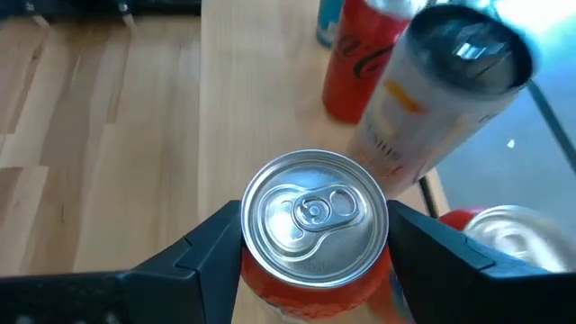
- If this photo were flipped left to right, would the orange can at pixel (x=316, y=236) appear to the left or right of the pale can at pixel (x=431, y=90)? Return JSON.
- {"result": "right"}
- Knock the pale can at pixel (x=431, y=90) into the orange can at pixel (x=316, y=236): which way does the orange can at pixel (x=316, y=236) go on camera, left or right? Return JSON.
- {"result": "left"}
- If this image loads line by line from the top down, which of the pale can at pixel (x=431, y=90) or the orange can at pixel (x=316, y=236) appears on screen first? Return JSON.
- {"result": "the pale can"}
